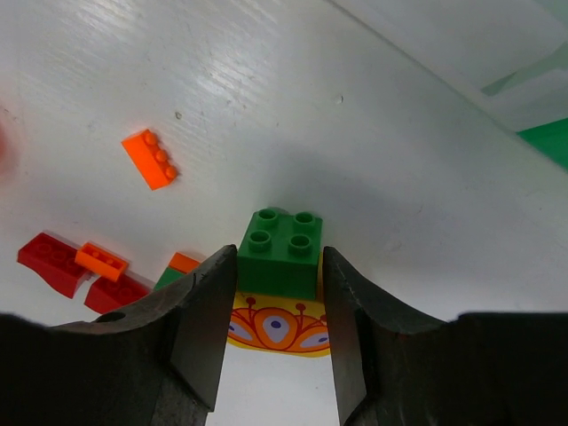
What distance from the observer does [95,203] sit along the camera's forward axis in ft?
0.55

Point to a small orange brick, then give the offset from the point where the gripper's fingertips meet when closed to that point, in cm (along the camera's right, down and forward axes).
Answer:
(149,158), offset (-5.3, -4.0, -0.5)

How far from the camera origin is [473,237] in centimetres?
15.1

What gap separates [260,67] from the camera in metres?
0.12

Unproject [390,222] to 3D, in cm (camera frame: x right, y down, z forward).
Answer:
(4.4, 0.5, 15.2)

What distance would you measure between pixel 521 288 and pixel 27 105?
9.23 inches

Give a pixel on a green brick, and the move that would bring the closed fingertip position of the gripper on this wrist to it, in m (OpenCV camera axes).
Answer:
(280,248), offset (0.001, -0.004, -0.012)

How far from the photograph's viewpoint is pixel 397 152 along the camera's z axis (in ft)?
0.44

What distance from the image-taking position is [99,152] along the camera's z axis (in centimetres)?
15.3

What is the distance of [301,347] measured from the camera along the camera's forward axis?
15.4cm

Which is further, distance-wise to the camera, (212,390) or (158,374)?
(212,390)

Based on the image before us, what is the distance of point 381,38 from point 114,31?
0.310 feet

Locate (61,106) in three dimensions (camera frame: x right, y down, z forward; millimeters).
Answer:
(-95, -44, 143)

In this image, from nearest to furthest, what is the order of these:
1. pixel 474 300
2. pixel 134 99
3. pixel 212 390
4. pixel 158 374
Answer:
1. pixel 158 374
2. pixel 212 390
3. pixel 134 99
4. pixel 474 300

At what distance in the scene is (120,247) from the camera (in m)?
0.18

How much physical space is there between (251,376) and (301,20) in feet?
0.69

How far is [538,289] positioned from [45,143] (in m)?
0.23

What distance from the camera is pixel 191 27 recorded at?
0.396ft

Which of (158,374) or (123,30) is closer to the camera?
(158,374)
